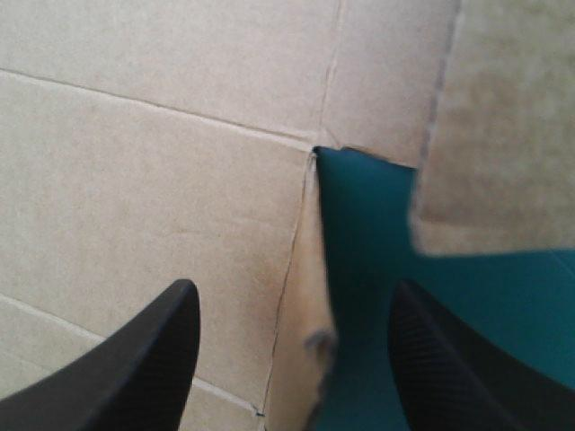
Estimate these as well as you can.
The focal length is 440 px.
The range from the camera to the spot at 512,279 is 126 mm.
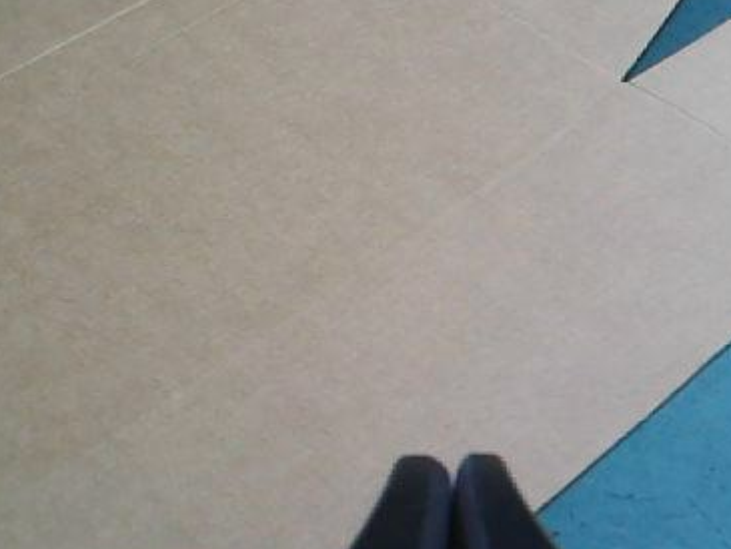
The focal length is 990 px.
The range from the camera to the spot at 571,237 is 333 mm.
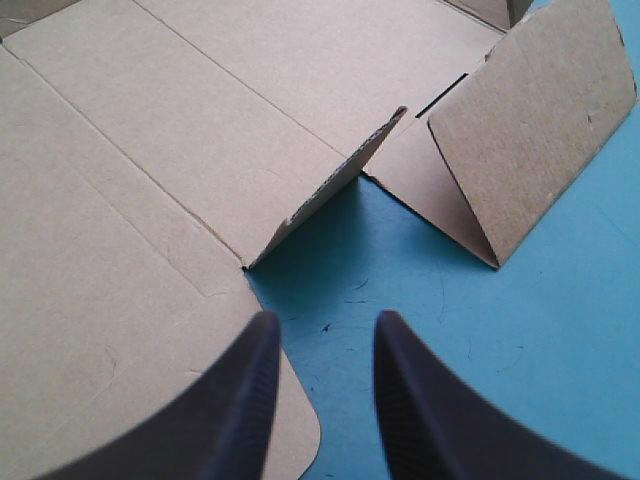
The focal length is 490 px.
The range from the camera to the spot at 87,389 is 251 mm.
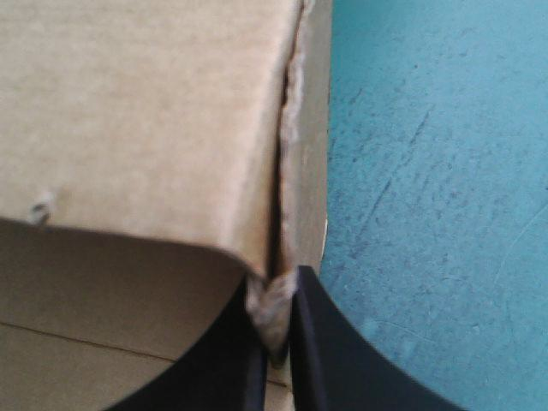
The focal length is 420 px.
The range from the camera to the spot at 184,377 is 68 mm.
